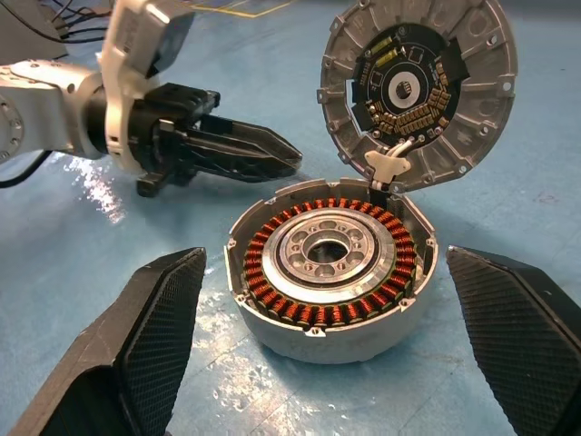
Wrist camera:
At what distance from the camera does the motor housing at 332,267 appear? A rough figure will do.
16 centimetres

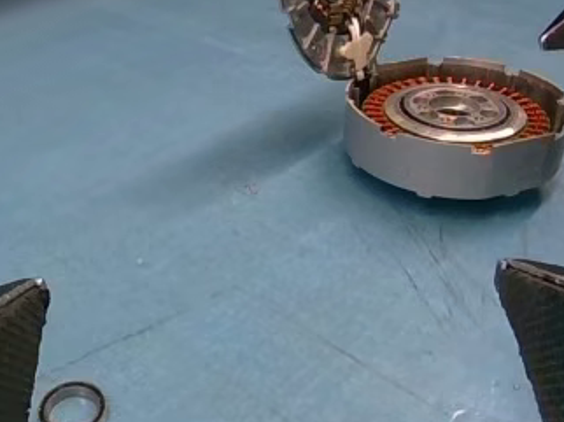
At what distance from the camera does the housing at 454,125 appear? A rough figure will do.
29 centimetres

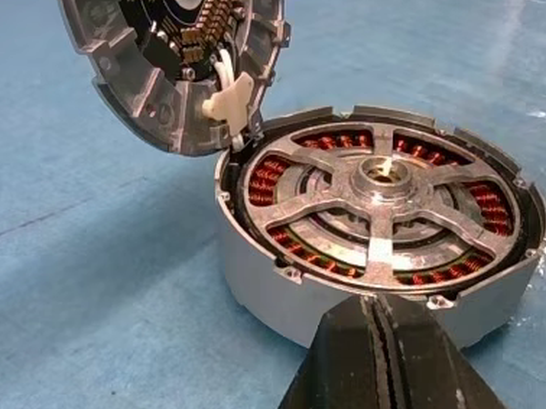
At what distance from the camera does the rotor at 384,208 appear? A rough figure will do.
16 centimetres

